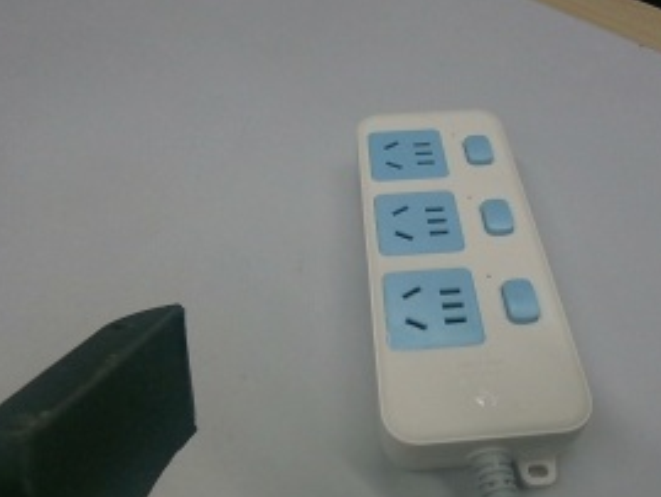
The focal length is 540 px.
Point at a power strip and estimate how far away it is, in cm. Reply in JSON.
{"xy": [480, 370], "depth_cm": 18.1}
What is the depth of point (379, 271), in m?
0.204
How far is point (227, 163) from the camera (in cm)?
28.4
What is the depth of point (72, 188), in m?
0.273
